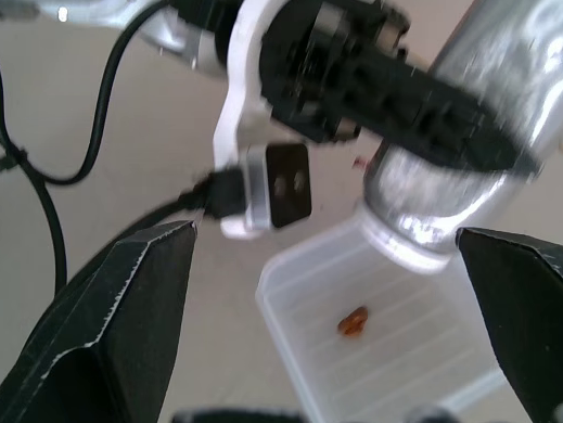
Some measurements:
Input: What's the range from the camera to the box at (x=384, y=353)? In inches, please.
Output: Estimated at 9.1 inches.
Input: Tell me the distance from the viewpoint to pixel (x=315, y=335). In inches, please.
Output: 9.6 inches from the camera.
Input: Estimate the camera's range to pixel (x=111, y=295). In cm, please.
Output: Depth: 6.5 centimetres.
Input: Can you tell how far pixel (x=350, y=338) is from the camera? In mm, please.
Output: That's 239 millimetres.
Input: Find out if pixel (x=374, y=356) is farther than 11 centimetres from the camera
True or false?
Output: true
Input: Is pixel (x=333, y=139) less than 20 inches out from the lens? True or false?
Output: true
